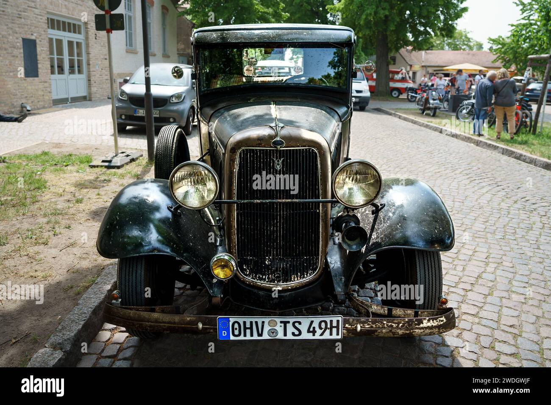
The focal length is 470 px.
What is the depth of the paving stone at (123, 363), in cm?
318.0
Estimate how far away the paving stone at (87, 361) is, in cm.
319.9
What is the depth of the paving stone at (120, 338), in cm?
350.6
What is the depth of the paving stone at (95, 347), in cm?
336.5
